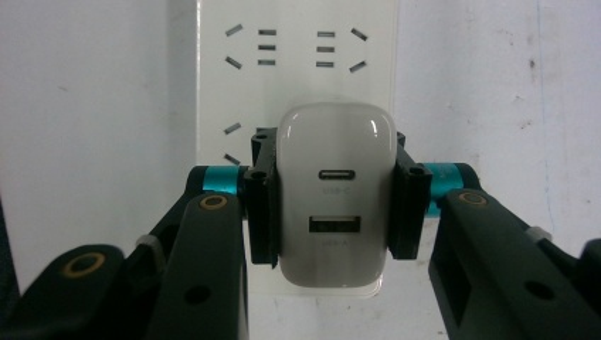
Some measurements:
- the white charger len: 5.8 centimetres
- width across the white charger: 3.3 centimetres
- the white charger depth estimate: 8.9 centimetres
